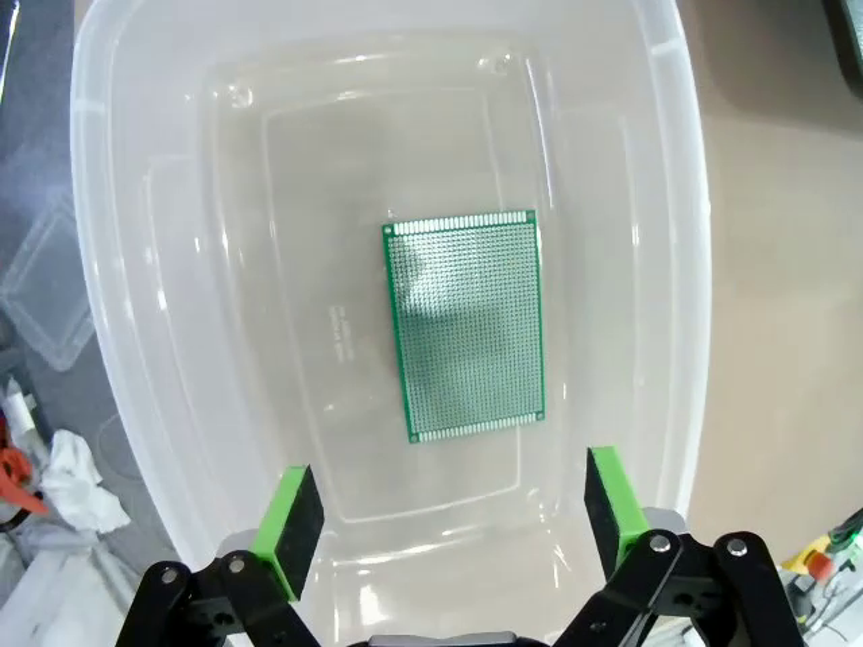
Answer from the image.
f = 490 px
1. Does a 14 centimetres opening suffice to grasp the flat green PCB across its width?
yes
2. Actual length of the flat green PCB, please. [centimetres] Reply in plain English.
Approximately 12 centimetres.
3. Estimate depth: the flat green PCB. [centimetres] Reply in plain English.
Roughly 26 centimetres.
